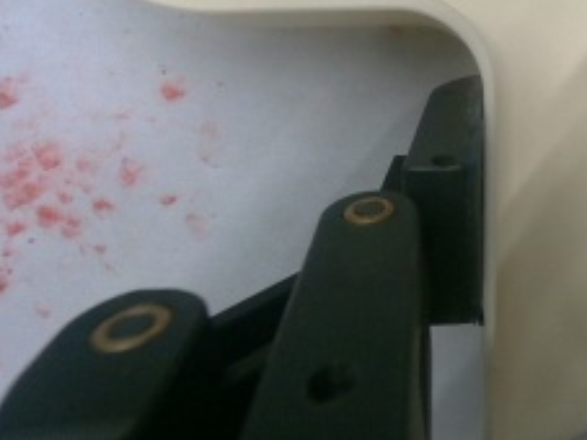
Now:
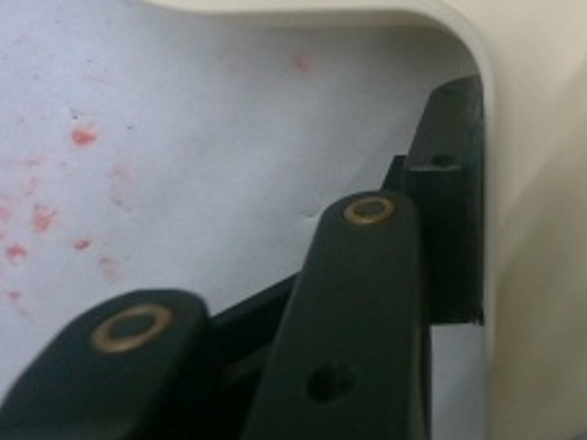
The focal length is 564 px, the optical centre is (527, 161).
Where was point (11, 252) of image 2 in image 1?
[97, 205]
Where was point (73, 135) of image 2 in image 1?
[163, 90]
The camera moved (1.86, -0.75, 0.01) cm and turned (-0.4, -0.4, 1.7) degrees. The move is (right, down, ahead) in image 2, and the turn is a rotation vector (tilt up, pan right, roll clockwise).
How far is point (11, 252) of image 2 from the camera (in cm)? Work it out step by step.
Same point in image 1: (97, 205)
Lens distortion: too large to triangulate
Depth ≈ 11.0 cm
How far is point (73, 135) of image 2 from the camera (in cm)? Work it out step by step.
Same point in image 1: (163, 90)
Lens distortion: too large to triangulate
Depth ≈ 11.0 cm
